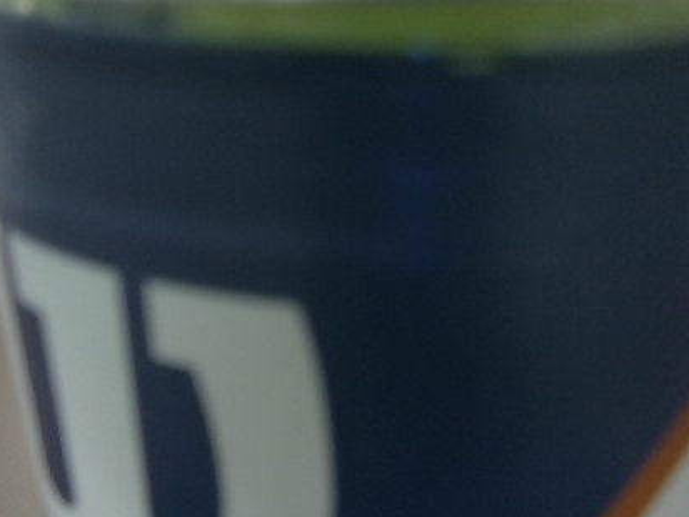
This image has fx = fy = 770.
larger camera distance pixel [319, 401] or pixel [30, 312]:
Pixel [30, 312].
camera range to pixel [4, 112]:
19.9 centimeters.
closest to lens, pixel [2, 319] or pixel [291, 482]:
Pixel [291, 482].
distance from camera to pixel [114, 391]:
16.5 centimeters.
